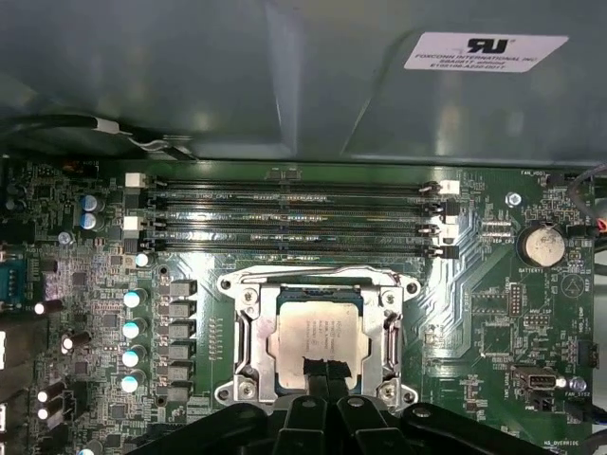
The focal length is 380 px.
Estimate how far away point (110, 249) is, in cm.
19.2
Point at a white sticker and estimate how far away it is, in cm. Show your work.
Location: (439, 51)
Edge pixels: (412, 50), (549, 54)
Apparent size = √((549 − 412)² + (54 − 50)²) = 137 px
Real size ≈ 3.1 cm
Distance from the camera = focal length × real size ÷ apparent size = 380 × 3.1 ÷ 137 = 8.6 cm
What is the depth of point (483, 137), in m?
0.149
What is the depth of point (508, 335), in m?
0.194
